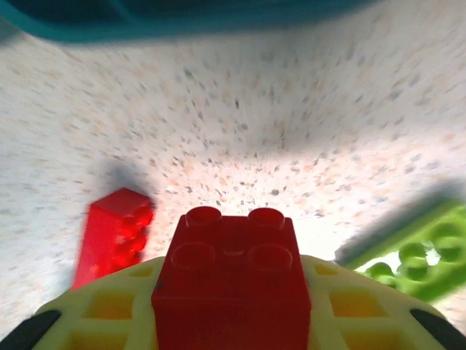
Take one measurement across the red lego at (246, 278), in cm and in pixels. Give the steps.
Physical span ≈ 2.9 cm
Edges: (159, 278), (304, 278)
Apparent span = 304 - 159 = 145 px
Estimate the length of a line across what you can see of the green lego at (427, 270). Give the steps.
Physical span ≈ 3.3 cm
Edges: (404, 228), (442, 296)
Apparent span = sqrt((442 - 404)^2 + (296 - 228)^2) = 78 px
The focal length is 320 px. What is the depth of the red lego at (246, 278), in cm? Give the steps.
Depth = focal length * physical span / apparent span = 320 * 2.9 / 145 = 6.4 cm
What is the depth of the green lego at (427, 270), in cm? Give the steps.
Depth = focal length * physical span / apparent span = 320 * 3.3 / 78 = 13.5 cm
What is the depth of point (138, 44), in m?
0.166
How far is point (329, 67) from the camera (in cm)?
14.7
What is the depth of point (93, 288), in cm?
7.1
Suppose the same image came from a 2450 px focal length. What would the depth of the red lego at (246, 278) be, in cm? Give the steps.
Depth = focal length * physical span / apparent span = 2450 * 2.9 / 145 = 49.0 cm
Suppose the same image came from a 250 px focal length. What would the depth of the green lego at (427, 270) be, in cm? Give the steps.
Depth = focal length * physical span / apparent span = 250 * 3.3 / 78 = 10.6 cm
